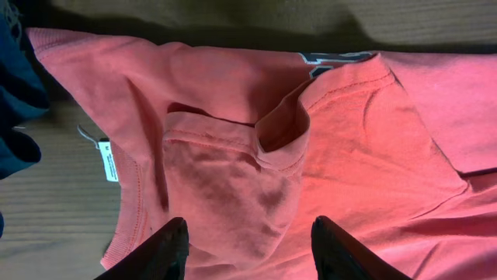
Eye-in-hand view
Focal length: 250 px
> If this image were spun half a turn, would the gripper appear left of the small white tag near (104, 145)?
yes
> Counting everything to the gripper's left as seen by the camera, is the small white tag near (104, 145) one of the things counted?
yes
